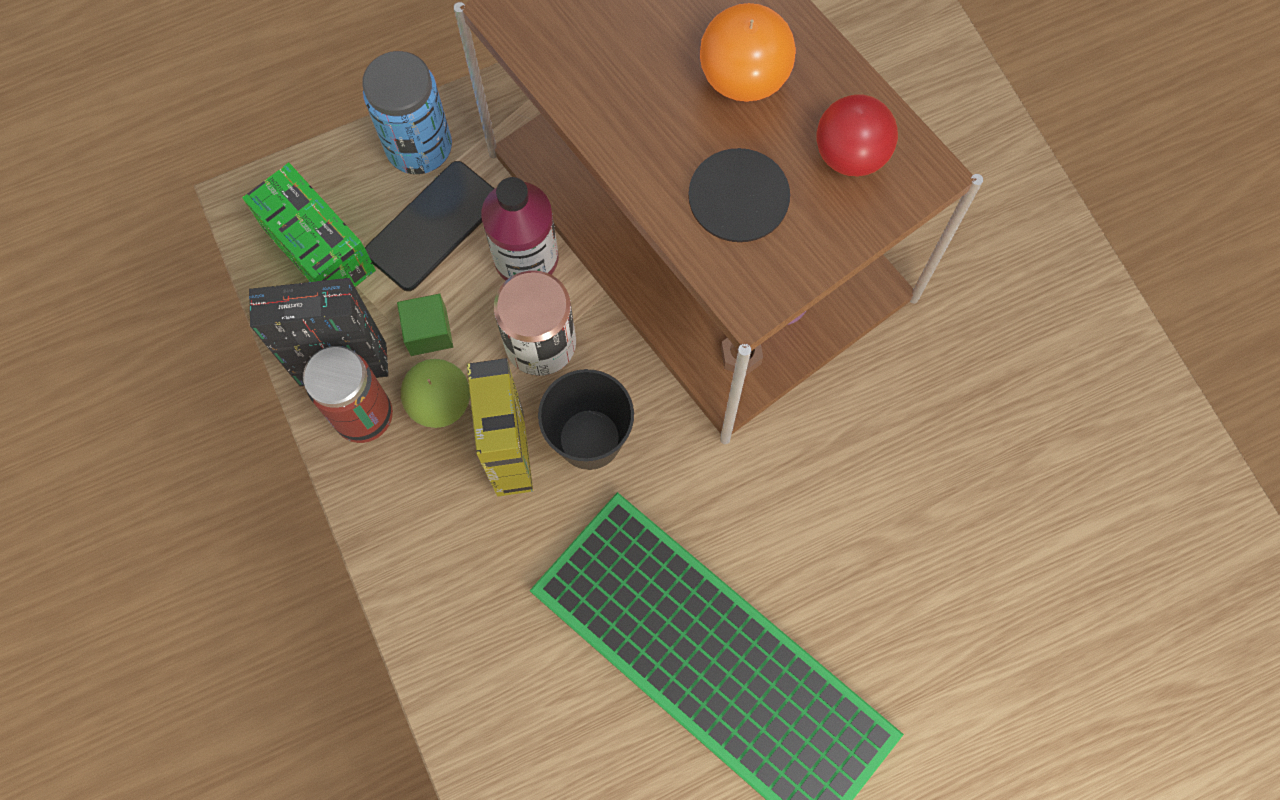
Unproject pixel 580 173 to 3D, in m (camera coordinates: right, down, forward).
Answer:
(-0.064, -0.242, 1.385)

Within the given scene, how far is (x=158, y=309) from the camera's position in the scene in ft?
6.938

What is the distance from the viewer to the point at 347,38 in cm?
226.5

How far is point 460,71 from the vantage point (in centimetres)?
224.4

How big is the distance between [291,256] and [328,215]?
0.061 m

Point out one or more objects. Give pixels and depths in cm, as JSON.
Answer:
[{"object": "box", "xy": [308, 228], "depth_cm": 130.3}, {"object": "phone", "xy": [430, 226], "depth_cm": 137.8}]

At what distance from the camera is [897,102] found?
1.121 m

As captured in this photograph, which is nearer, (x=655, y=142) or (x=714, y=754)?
(x=655, y=142)

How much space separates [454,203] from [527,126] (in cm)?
11.6

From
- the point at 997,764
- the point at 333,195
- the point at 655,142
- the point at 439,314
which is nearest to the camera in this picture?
the point at 655,142

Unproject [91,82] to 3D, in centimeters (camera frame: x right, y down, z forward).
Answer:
(-95.0, -55.0, 224.1)

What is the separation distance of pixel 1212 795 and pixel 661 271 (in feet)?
2.404

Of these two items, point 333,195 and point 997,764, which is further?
point 333,195

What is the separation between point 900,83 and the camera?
1.436 metres

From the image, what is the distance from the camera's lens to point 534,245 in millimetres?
1275

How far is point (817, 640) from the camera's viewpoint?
4.117ft

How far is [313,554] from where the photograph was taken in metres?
1.993

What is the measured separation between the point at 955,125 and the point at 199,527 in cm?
128.5
